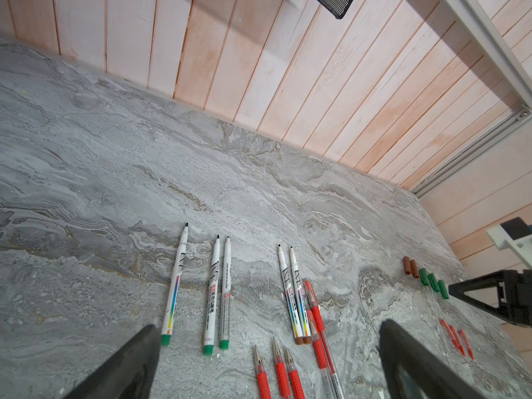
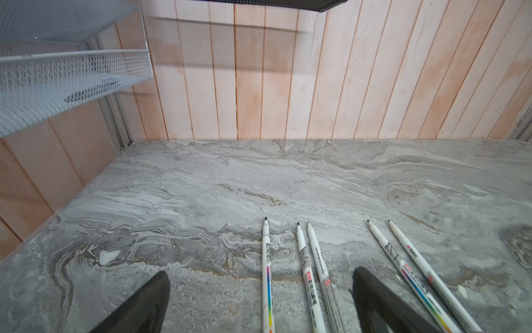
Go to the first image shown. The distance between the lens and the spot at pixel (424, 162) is 30 inches.
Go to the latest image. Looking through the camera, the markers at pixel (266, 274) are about 7 inches away.
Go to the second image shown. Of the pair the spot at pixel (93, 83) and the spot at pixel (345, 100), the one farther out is the spot at pixel (345, 100).
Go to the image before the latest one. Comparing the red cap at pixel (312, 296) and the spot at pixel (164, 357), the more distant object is the red cap at pixel (312, 296).
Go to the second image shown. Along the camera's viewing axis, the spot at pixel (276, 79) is 18 inches out.
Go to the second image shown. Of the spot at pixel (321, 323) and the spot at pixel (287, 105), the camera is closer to the spot at pixel (321, 323).
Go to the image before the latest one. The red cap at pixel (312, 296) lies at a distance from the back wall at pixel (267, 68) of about 16 inches.
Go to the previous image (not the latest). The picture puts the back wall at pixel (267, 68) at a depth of 19 inches.
